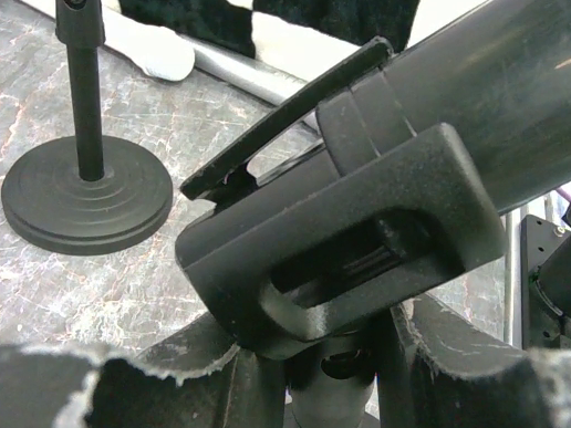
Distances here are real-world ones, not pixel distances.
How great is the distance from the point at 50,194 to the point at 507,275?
0.370 m

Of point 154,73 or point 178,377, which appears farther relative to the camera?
point 154,73

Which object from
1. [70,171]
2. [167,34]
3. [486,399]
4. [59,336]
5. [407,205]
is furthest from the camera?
[167,34]

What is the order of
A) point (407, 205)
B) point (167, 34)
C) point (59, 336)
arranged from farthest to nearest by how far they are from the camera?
point (167, 34) → point (59, 336) → point (407, 205)

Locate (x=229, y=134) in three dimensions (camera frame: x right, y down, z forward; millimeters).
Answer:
(-52, -76, 460)

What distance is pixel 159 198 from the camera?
366 millimetres

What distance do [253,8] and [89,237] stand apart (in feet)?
0.822

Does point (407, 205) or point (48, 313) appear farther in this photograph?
point (48, 313)

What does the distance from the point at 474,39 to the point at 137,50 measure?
1.498 ft

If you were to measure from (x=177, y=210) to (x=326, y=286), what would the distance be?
0.312 metres

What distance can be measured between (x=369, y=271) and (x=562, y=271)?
35.1 centimetres

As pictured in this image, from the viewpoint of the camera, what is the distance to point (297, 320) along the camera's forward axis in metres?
0.080

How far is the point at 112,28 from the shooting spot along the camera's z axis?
48.5cm

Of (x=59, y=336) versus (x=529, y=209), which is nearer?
(x=59, y=336)

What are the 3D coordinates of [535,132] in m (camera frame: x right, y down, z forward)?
(0.037, -0.012, 0.067)

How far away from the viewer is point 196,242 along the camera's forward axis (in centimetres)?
8.0

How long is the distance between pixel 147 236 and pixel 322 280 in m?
0.294

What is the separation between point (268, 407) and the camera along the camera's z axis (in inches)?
3.28

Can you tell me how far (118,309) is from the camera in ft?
1.030

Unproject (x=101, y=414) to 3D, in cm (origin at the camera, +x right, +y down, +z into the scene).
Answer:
(-1.3, 1.4, 3.5)

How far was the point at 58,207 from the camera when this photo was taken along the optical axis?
337mm

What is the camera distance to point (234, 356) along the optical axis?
73 mm

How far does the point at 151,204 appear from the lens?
1.180ft
